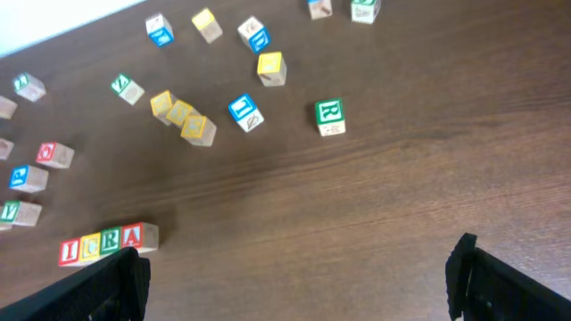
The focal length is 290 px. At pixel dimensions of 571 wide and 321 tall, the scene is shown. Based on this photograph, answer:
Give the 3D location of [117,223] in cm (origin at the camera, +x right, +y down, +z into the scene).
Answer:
(-22.4, 8.6, 39.0)

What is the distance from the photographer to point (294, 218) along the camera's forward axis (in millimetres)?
330

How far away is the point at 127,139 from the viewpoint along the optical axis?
438mm

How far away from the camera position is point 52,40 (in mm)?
585

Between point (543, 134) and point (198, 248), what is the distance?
1.303 feet

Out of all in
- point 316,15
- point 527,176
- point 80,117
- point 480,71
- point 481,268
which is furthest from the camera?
point 80,117

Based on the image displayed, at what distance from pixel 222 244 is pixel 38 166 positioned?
36.1cm

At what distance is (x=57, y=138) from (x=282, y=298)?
45.2 centimetres

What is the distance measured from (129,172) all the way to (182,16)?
28.9 cm

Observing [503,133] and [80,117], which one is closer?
[503,133]

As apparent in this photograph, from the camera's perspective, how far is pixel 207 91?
16.95 inches

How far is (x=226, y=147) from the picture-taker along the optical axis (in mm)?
387

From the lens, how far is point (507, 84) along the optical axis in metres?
0.32

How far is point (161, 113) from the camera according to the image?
39.9 cm

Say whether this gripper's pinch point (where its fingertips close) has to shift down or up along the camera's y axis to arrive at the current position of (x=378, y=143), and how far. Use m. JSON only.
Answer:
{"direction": "up", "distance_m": 0.054}

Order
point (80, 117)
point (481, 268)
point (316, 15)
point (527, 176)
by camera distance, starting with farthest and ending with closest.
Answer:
1. point (80, 117)
2. point (316, 15)
3. point (527, 176)
4. point (481, 268)

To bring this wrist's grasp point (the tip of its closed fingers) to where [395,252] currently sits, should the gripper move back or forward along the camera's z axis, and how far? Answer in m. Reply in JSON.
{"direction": "forward", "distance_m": 0.197}

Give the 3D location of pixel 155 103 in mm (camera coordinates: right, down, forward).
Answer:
(-179, -78, 406)

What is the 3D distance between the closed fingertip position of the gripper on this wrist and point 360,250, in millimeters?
230

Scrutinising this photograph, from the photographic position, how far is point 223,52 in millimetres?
451

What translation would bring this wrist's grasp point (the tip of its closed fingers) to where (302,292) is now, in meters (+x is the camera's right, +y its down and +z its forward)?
(0.021, 0.104, 0.206)

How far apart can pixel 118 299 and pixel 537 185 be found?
35.8 centimetres

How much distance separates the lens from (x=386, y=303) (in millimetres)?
279

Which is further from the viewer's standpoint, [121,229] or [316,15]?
[316,15]

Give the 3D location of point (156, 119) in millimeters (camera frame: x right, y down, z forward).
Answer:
(-191, -60, 437)

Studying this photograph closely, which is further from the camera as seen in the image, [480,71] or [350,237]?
[480,71]

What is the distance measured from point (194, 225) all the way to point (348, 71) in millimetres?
279
